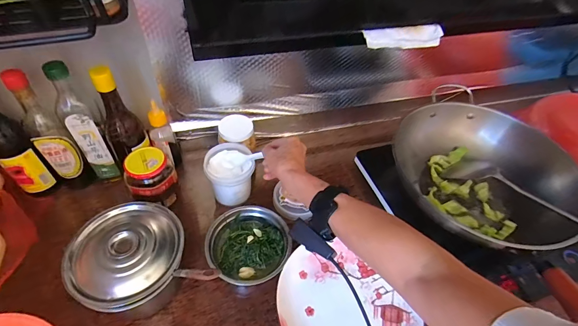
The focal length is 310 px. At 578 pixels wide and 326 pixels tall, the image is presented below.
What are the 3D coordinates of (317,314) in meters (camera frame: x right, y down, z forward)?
(0.047, 0.249, 0.514)

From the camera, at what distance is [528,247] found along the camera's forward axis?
1.548ft

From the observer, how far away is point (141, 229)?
497 millimetres

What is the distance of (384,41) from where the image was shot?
58.7 cm

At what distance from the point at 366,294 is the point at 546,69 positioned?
1122 millimetres

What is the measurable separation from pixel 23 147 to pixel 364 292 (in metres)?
0.66

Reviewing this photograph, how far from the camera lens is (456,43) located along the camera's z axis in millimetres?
1339

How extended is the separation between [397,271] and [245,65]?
71.8 centimetres

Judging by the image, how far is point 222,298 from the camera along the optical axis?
1.710 ft

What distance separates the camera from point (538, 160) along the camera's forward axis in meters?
0.62

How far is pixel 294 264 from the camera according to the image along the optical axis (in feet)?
1.85

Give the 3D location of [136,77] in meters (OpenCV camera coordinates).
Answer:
(-0.298, -0.167, 0.609)

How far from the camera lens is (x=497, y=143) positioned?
0.66 metres

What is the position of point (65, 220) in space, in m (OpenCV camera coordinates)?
(-0.458, 0.118, 0.639)

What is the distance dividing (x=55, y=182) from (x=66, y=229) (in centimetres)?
9.7

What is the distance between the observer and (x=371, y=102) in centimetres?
84.5

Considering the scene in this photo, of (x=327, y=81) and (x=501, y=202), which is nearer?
(x=501, y=202)

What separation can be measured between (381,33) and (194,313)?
59.3 centimetres

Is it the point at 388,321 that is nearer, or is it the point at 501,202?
the point at 388,321

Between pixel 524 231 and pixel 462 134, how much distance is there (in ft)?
0.75

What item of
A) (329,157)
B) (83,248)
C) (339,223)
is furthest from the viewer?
(329,157)

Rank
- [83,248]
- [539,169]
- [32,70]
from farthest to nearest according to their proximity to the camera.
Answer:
[539,169] → [32,70] → [83,248]

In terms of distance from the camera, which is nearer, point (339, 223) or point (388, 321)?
point (339, 223)
